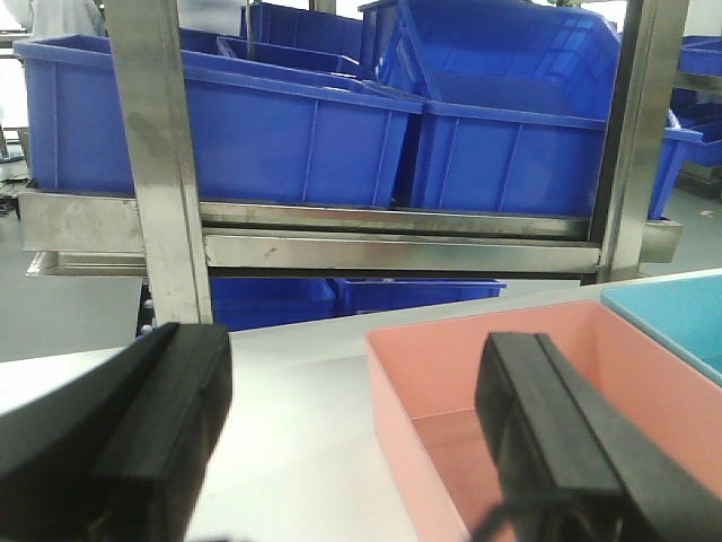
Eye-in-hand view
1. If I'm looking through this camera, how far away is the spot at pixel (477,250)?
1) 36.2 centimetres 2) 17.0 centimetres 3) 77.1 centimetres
3) 77.1 centimetres
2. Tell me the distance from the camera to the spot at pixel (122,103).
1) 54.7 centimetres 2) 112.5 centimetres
1) 54.7 centimetres
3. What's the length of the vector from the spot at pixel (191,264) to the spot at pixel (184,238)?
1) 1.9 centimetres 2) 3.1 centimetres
2) 3.1 centimetres
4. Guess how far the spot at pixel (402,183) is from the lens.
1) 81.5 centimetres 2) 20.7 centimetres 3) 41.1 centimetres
1) 81.5 centimetres
